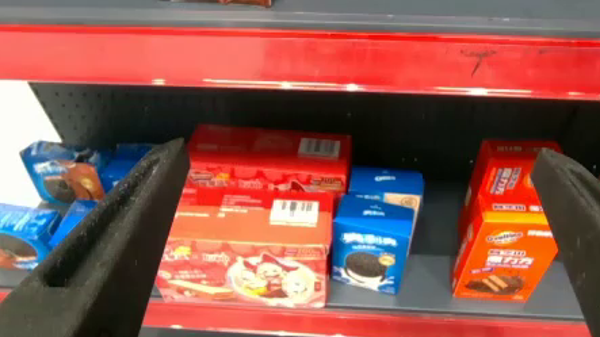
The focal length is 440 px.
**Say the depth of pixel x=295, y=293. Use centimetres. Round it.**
About 57 centimetres from the camera.

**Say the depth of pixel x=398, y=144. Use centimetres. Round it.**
Maybe 77 centimetres.

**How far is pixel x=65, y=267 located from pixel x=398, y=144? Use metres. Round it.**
About 0.72 metres, straight-line.

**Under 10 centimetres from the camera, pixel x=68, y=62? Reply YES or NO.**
NO.

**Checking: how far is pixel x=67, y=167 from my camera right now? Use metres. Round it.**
It's about 0.69 metres away.

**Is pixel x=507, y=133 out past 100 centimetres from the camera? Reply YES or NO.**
NO.

